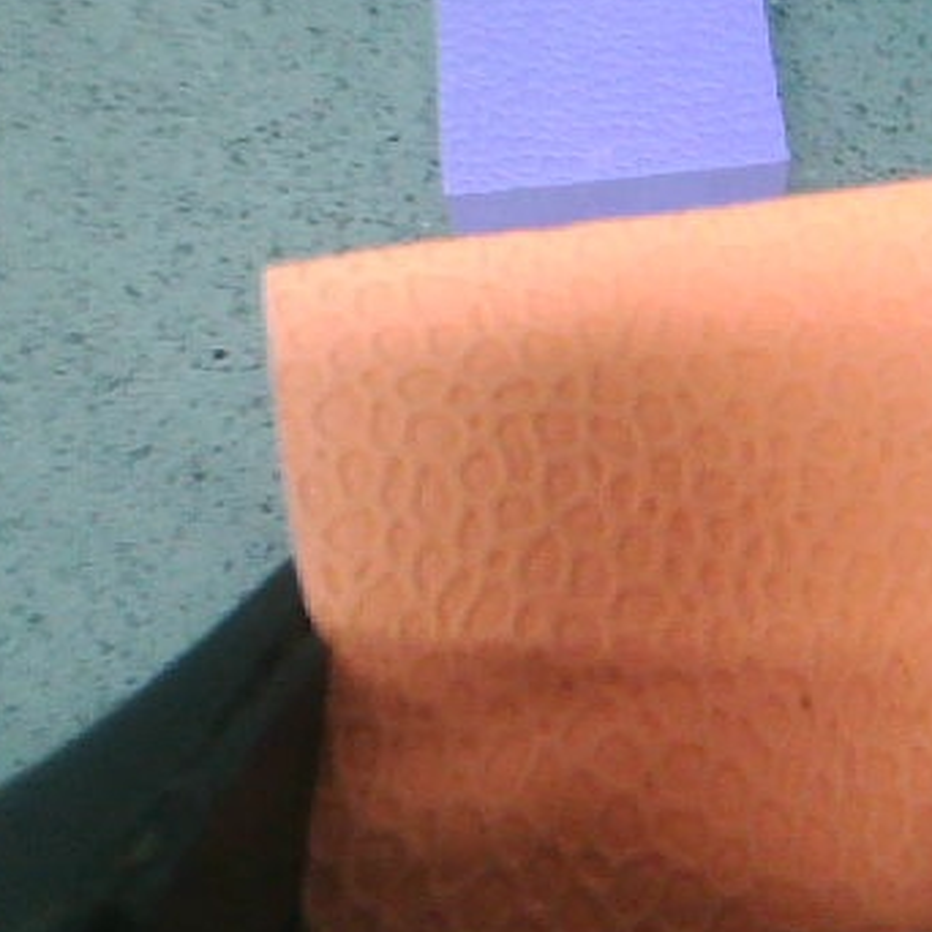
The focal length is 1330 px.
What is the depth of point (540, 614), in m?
0.103
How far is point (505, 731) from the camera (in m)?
0.102
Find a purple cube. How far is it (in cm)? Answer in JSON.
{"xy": [609, 64], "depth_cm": 23.7}
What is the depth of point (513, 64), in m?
0.238
